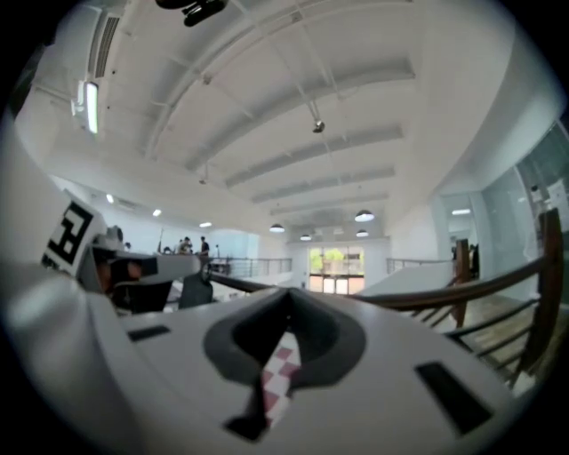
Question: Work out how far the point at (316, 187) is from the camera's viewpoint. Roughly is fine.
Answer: 15 feet

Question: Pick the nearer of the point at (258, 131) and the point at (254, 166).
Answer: The point at (258, 131)

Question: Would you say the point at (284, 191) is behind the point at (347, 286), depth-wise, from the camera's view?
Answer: No

